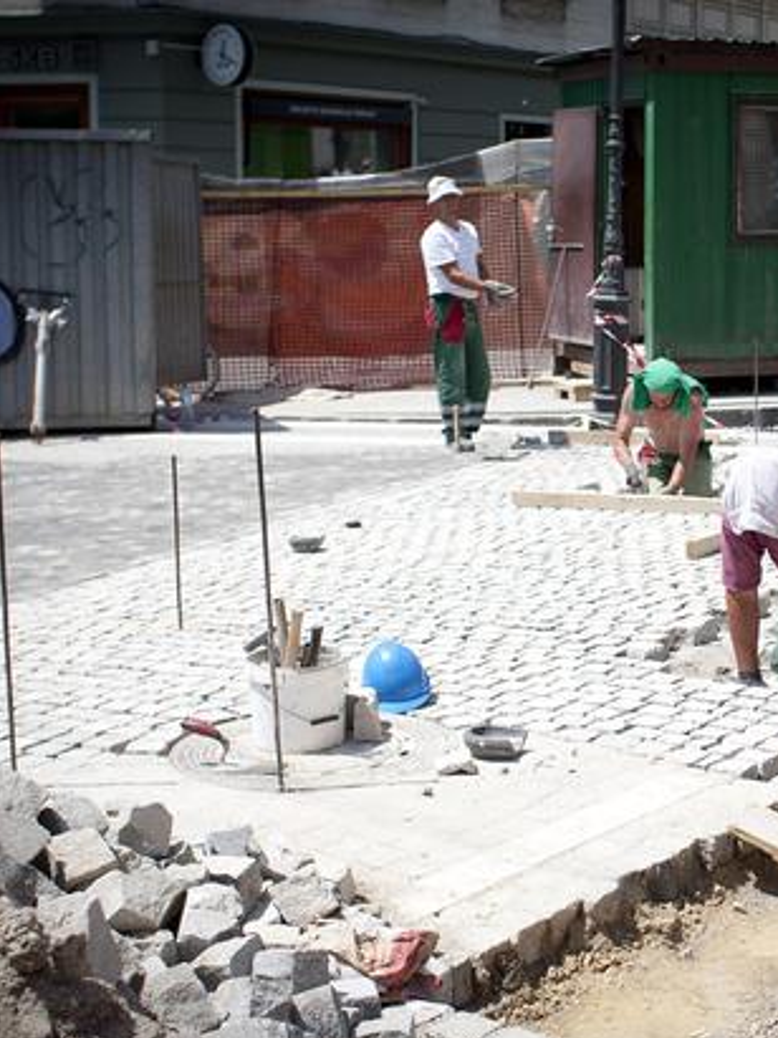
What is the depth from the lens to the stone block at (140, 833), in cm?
505.9
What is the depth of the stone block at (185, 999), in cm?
393.6
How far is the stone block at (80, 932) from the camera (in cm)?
364.6
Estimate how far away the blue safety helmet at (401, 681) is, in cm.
734.8
